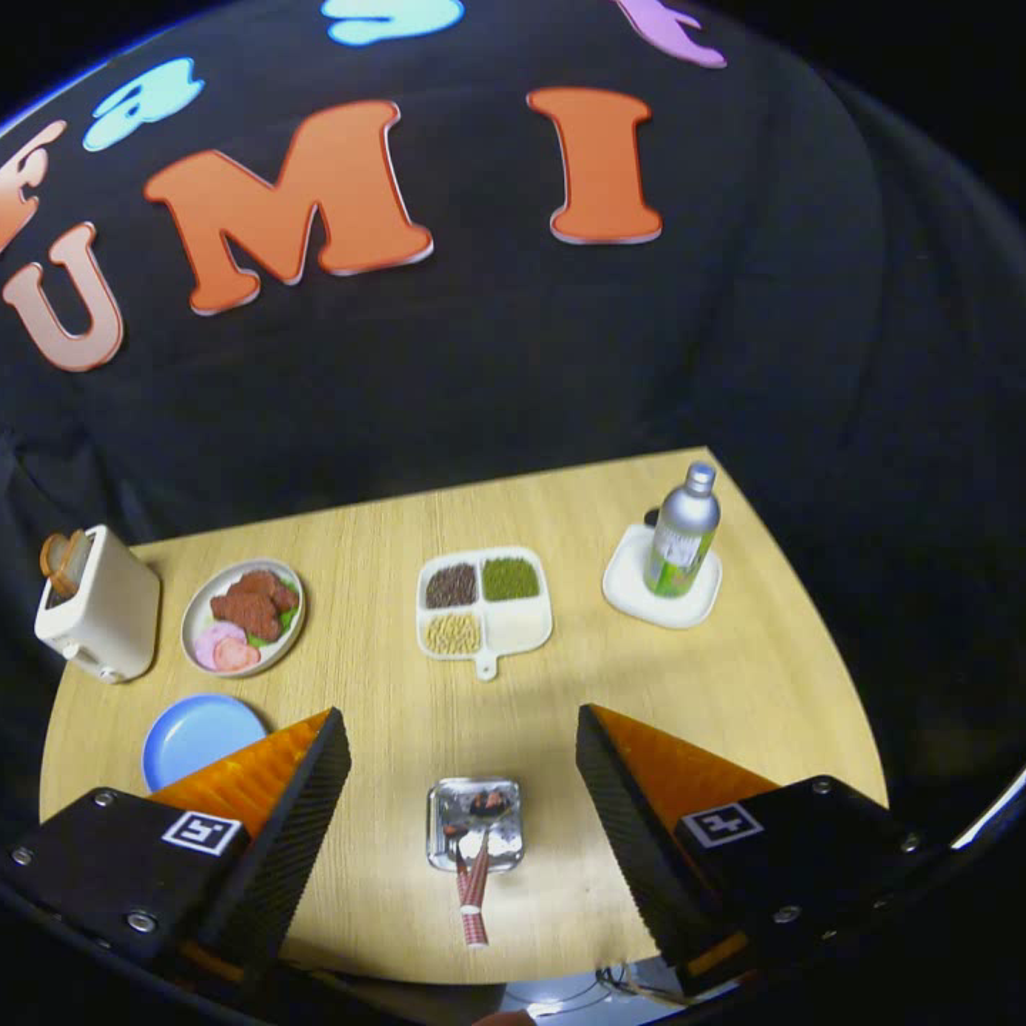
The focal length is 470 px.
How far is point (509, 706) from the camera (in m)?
0.448
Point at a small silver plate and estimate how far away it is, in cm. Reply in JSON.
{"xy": [452, 821], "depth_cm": 31.9}
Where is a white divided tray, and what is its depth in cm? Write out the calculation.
Position in the image: (509, 622)
Edges: (416, 622), (550, 606)
Span in the image = √((550 - 416)² + (622 - 606)²) = 135 px
True span ≈ 15.9 cm
Depth = focal length · true span / span in the image = 470 · 15.9 / 135 = 55.4 cm
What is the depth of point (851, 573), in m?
0.495
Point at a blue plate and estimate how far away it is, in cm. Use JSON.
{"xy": [204, 728], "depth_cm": 46.2}
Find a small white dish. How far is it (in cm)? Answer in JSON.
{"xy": [660, 610], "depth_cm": 49.0}
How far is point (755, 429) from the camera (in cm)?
57.7
